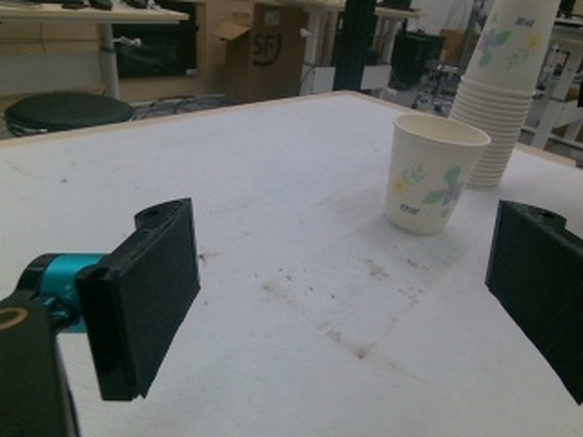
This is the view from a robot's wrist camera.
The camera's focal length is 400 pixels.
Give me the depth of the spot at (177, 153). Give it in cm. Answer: 40.2 cm, roughly.
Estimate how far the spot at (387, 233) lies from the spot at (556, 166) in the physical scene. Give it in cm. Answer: They're about 35.3 cm apart.
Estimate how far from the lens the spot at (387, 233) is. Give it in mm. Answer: 311 mm, roughly.
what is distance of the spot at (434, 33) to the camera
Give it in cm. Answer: About 387.9 cm from the camera.
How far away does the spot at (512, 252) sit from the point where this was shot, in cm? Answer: 9.3 cm, roughly.
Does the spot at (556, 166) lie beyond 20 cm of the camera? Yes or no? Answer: yes
